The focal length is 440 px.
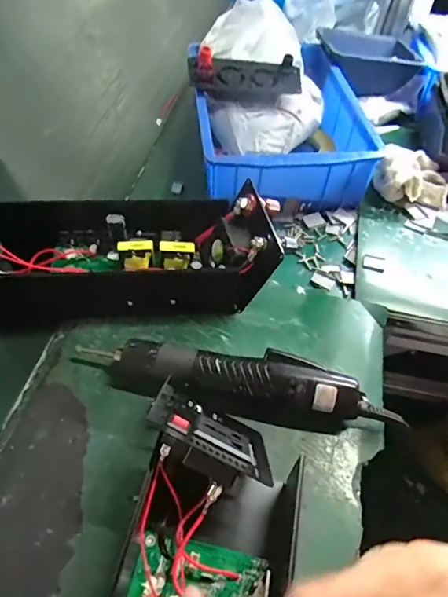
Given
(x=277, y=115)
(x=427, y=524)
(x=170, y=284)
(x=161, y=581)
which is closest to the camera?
(x=161, y=581)

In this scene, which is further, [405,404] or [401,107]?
[405,404]

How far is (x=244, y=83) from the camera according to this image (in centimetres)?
52.0

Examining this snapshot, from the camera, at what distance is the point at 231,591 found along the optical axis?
28.3cm

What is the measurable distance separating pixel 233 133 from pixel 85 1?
0.595 m

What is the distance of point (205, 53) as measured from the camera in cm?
51.3

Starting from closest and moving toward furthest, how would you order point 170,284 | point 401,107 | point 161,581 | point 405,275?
1. point 161,581
2. point 170,284
3. point 405,275
4. point 401,107

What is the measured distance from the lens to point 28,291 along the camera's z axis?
0.423 m

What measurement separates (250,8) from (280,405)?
0.515 meters

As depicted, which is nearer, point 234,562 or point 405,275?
point 234,562

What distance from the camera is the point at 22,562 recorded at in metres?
0.296

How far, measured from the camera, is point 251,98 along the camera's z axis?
0.525 meters

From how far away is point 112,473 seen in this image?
0.334 m

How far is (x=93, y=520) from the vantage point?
31.3 centimetres

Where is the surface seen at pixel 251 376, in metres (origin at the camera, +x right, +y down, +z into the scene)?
(0.022, 0.063, 0.354)

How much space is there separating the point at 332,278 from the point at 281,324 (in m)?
0.084

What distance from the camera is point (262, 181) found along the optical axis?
48.0 cm

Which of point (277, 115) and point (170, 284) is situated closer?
point (170, 284)

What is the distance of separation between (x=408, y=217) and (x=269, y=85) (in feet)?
0.751

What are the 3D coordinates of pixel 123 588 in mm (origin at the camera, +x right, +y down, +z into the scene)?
(-64, 186, 282)

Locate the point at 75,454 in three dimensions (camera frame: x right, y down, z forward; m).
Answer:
(-0.115, 0.121, 0.342)

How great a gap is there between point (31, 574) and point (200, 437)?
0.486 feet

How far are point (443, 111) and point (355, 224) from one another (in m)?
0.181
